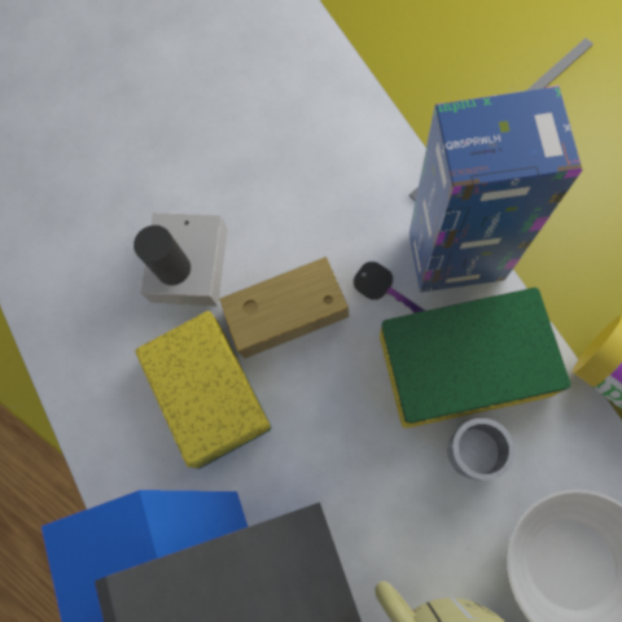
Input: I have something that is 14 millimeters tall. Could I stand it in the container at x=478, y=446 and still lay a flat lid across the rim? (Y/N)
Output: Y
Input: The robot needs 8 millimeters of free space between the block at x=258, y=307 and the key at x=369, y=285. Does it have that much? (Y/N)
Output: Y
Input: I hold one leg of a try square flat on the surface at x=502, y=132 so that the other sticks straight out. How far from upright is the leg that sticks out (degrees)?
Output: 0 degrees
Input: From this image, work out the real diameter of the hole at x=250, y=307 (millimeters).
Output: 11 millimeters
